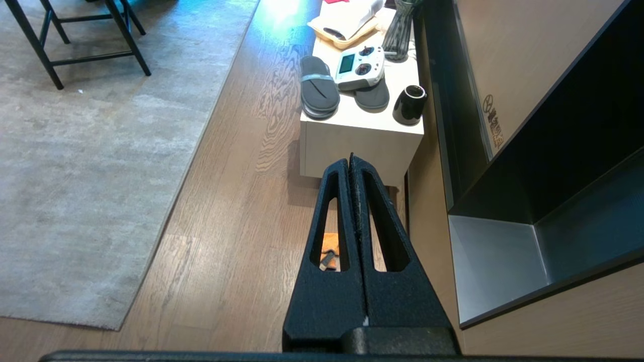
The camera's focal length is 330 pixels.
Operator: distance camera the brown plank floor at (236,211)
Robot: 1.24 m
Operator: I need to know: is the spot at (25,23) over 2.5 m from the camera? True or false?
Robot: false
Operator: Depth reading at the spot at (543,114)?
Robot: 0.58 m
